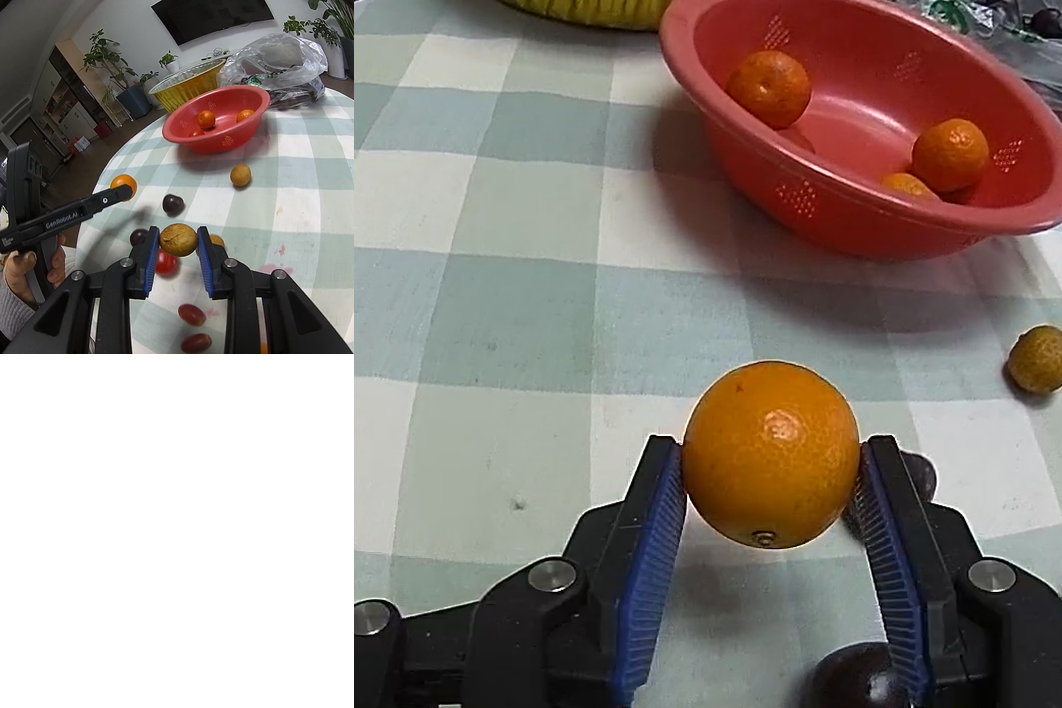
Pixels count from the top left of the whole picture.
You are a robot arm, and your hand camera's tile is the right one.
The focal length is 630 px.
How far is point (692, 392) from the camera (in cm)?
19.5
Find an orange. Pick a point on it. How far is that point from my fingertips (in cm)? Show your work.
Where the fingertips would meet: at (768, 461), depth ≈ 13.1 cm
Orange: at (771, 453), depth ≈ 10.8 cm
Ahead = object depth - fingertip depth = 10.8 - 13.1 = -2.3 cm
Right of the fingertips ≈ 0.1 cm
Down from the fingertips ≈ -0.7 cm
Total distance = √(ahead² + right² + down²) = √((-2.3)² + 0.1² + (-0.7)²) = 2.4 cm
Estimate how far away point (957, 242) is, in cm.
23.5
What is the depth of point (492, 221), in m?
0.217
